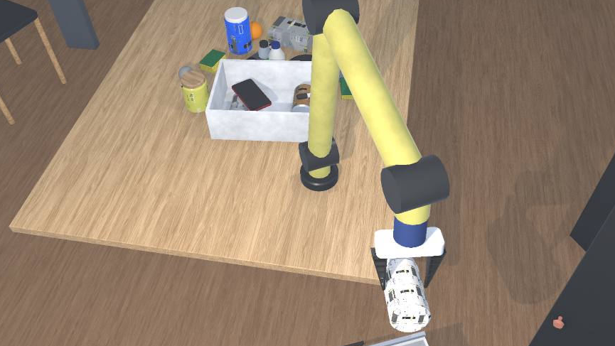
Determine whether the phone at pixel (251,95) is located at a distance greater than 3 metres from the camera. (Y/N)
N
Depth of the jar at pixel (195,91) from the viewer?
1.84 metres
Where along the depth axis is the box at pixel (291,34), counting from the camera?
2.10 metres
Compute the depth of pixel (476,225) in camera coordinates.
2.52 metres
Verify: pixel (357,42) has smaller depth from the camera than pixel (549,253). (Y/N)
Y
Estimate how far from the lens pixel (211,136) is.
1.82 metres
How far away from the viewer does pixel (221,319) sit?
2.26 metres
